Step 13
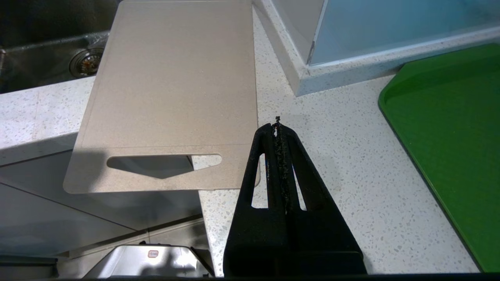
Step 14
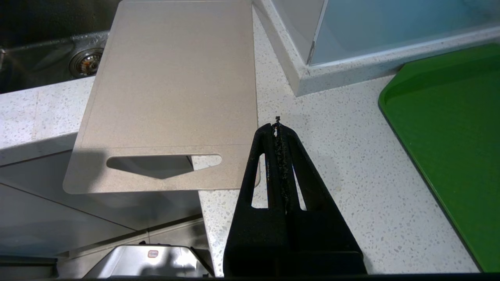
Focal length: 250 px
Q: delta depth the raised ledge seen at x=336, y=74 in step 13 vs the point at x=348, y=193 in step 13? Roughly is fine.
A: 5 centimetres
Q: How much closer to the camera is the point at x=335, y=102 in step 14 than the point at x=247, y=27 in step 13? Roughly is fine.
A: 7 centimetres
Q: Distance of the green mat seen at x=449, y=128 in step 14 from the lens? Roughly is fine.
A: 36 centimetres
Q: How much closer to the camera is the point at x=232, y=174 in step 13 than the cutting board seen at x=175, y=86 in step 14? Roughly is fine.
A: 7 centimetres
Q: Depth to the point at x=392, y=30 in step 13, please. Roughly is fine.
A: 34 centimetres
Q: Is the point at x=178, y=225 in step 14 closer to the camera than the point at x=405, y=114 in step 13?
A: No
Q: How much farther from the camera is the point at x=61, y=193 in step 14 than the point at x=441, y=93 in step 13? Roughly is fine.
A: 12 centimetres
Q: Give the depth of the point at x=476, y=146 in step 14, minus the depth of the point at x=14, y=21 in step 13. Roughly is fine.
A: -30 centimetres
